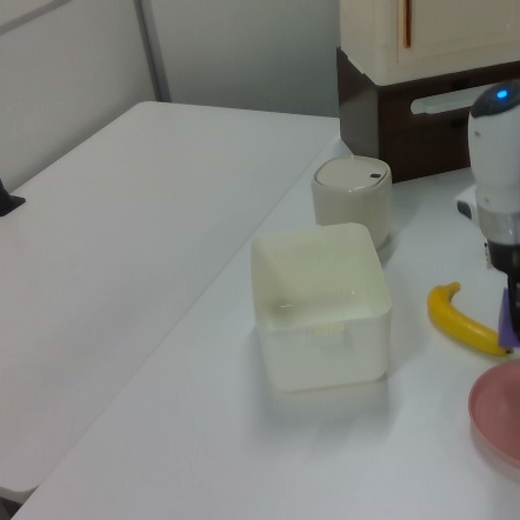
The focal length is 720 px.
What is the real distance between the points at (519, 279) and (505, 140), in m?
0.202
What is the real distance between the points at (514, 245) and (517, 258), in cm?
2.2
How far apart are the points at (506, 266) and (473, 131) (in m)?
0.190
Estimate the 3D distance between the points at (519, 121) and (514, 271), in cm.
20.7
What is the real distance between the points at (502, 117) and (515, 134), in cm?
2.5
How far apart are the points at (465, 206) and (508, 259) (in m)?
0.088
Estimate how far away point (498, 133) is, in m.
0.777
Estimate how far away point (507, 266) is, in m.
0.898
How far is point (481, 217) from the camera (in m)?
0.873
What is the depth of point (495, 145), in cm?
78.6
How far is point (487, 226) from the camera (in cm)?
87.1
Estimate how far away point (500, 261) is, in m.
0.901
